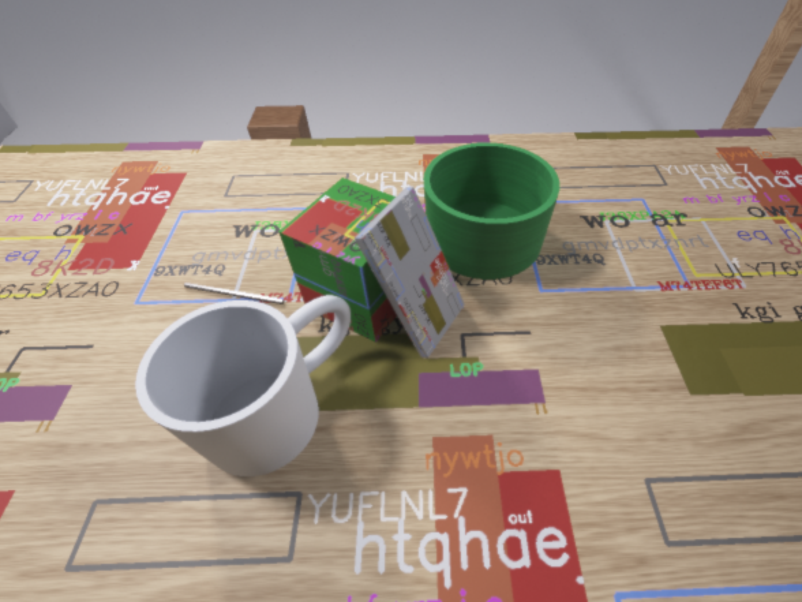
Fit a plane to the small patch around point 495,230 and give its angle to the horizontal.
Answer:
About 90 deg.
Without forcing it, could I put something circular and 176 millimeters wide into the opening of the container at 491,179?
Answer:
No.
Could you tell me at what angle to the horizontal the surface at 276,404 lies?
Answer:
About 89 deg.
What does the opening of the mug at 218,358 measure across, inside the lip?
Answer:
About 68 millimeters.
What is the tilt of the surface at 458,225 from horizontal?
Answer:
About 88 deg.
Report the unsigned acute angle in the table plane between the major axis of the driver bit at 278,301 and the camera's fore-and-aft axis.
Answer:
About 70 deg.
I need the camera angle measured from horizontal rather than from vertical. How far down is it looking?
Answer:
About 49 deg.
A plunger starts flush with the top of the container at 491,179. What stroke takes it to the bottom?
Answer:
About 54 millimeters.
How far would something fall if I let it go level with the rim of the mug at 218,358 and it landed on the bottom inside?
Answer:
About 68 millimeters.
